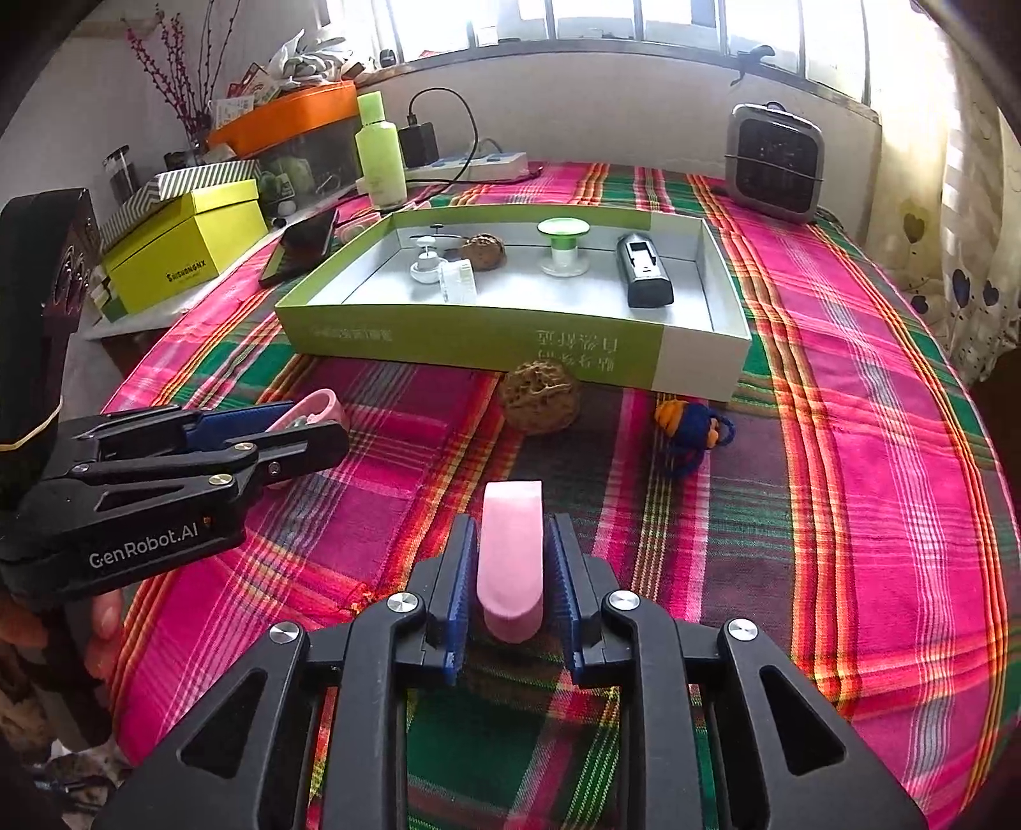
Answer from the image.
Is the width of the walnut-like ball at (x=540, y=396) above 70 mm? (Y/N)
N
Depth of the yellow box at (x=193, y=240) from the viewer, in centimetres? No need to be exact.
Looks like 34 cm.
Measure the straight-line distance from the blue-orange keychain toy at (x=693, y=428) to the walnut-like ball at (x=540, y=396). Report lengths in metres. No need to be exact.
It's about 0.06 m.
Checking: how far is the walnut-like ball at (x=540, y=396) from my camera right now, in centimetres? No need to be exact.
Roughly 14 cm from the viewpoint.
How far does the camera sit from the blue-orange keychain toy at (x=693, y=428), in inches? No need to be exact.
5 in or so.
